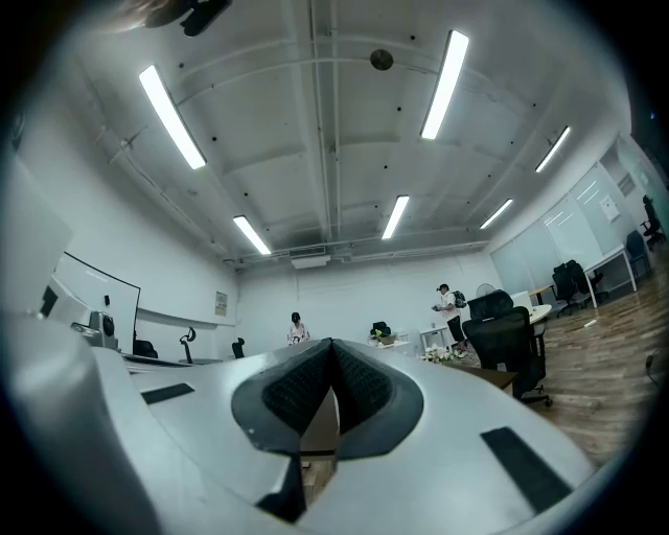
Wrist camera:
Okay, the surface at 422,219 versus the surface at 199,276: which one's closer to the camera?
The surface at 199,276.
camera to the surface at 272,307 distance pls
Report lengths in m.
4.10 m.
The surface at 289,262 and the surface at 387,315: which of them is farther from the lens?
The surface at 289,262.
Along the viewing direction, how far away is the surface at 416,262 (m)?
4.38 m.
